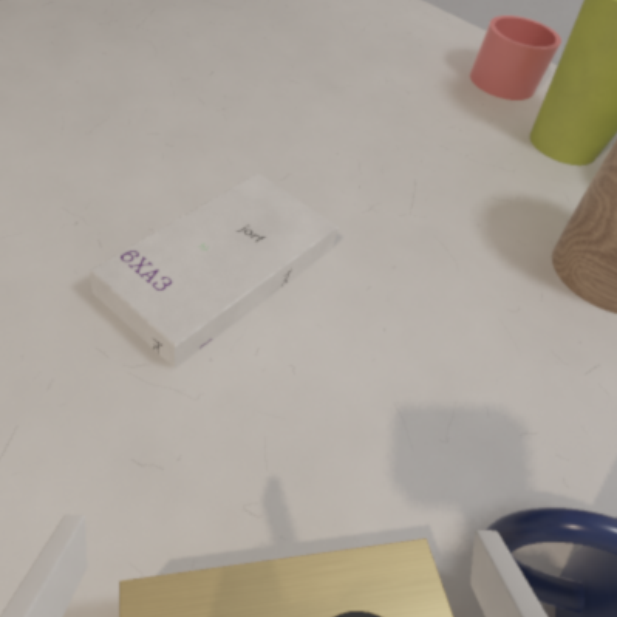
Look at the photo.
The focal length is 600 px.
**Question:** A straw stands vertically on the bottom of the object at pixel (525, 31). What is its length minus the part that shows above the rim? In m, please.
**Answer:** 0.038 m

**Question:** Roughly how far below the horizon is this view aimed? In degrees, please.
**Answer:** 49°

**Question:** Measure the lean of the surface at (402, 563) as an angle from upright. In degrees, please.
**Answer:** 90°

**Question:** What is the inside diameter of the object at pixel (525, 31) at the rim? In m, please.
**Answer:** 0.048 m

